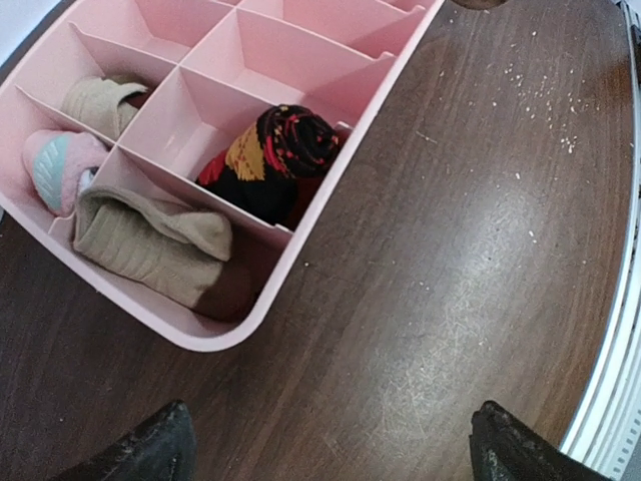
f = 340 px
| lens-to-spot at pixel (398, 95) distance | 25.4cm |
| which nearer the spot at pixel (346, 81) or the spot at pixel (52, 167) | The spot at pixel (52, 167) |
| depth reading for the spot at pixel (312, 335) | 21.3cm |
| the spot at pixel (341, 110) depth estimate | 23.6cm |
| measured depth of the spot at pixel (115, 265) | 13.9cm |
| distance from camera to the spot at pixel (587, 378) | 22.9cm |
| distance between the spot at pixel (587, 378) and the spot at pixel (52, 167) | 43.4cm |
